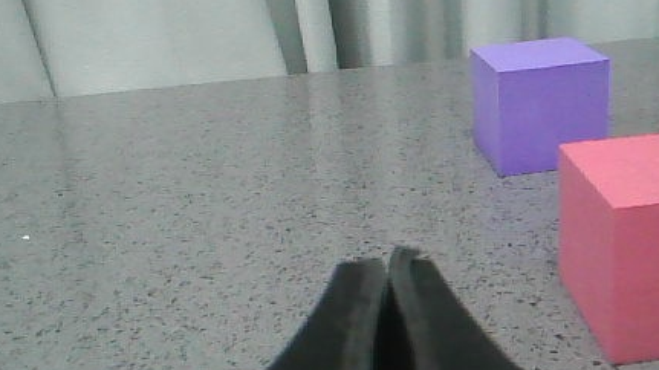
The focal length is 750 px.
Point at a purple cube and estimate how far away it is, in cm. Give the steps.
Location: (540, 89)
Opposite edges: (474, 109), (609, 103)
Span in pixels = sqrt((609 - 474)**2 + (109 - 103)**2) = 135 px
Actual span ~ 7.6 cm
Depth = focal length * actual span / span in pixels = 750 * 7.6 / 135 = 42.2 cm
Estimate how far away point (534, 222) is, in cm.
35.5
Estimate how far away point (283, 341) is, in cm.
28.2
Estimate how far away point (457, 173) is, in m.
0.419
